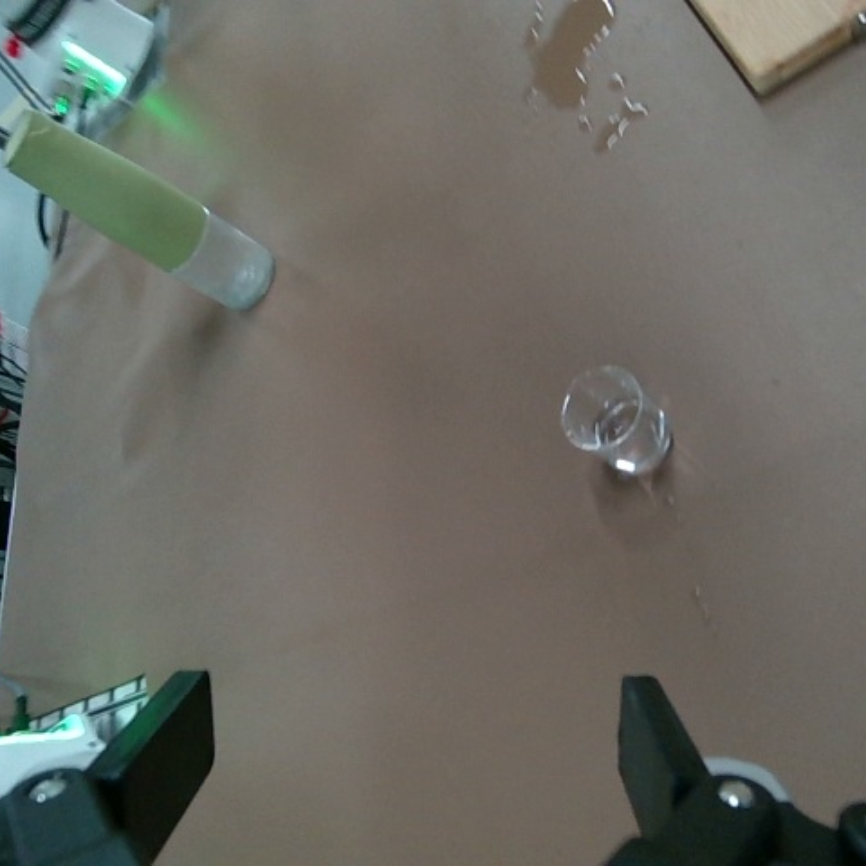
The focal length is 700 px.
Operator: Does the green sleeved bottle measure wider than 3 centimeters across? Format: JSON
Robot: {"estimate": true}
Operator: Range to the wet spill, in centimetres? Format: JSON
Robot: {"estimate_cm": 56.3}
